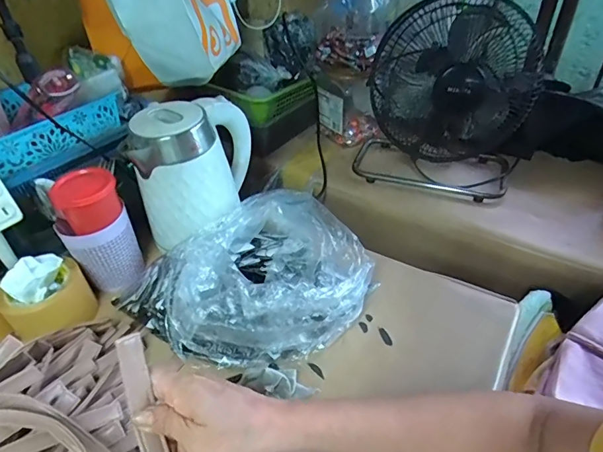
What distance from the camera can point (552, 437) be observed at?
31.8 cm

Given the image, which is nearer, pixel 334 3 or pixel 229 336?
pixel 229 336

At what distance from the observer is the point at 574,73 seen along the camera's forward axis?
2.185 meters

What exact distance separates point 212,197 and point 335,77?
1.380 feet

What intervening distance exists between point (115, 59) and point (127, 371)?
1.666ft

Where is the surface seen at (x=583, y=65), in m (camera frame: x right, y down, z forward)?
(1.422, -0.812, 2.156)

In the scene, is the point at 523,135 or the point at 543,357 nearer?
the point at 543,357

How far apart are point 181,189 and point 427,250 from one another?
46.6 centimetres

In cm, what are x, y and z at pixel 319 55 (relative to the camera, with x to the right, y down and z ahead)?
(3.6, -34.7, 87.0)

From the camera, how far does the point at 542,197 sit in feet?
2.578

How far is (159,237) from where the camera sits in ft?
2.200

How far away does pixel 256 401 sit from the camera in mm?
329

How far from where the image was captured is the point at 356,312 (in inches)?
20.72

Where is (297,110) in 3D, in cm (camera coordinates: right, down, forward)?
(-1.0, -25.8, 95.4)

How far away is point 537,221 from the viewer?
741 millimetres

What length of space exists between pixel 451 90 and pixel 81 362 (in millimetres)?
654

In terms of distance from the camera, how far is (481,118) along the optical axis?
0.738m

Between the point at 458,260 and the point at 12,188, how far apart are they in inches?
28.22

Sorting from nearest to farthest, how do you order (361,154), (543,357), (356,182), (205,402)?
(205,402) → (543,357) → (356,182) → (361,154)

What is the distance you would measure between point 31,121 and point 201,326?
358mm

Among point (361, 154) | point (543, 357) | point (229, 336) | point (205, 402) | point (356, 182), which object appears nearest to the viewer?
point (205, 402)

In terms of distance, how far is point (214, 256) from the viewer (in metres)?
0.537

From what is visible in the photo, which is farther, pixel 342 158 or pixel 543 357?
pixel 342 158
